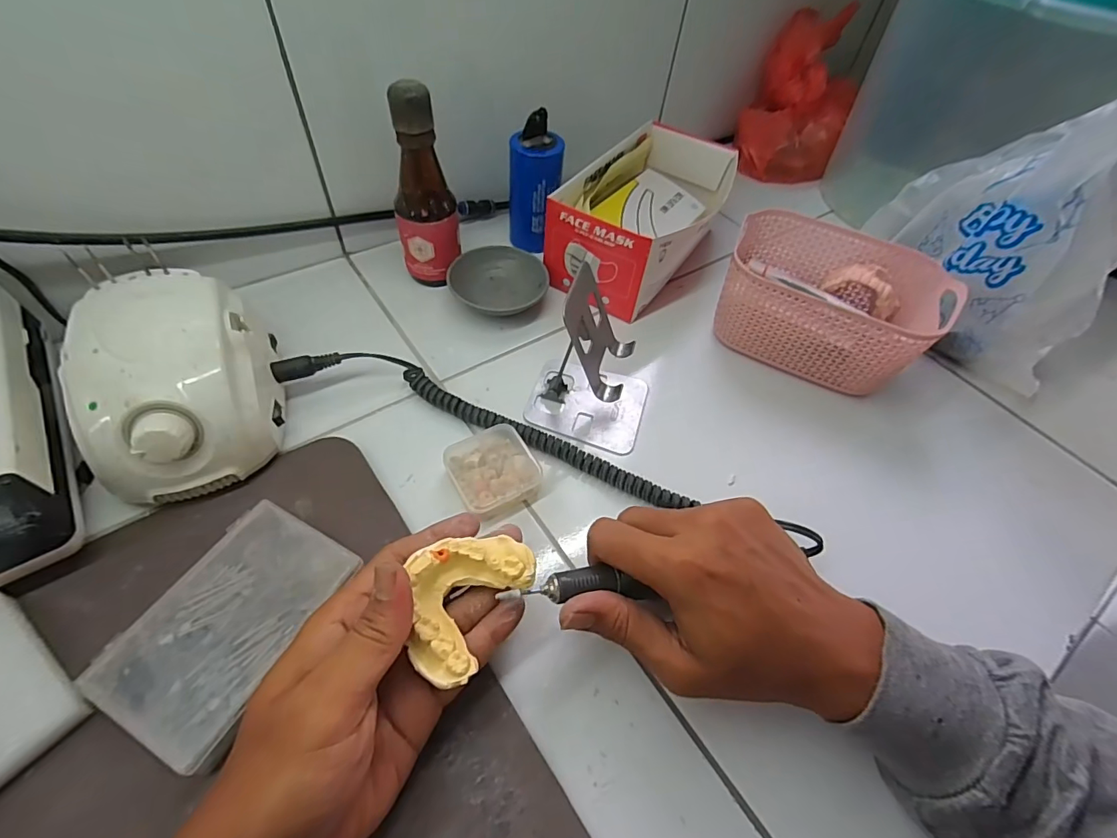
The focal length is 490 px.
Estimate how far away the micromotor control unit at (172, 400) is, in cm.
33.0
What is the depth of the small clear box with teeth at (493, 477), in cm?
35.0
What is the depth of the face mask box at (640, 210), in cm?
48.9
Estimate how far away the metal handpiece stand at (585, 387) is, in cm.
35.8
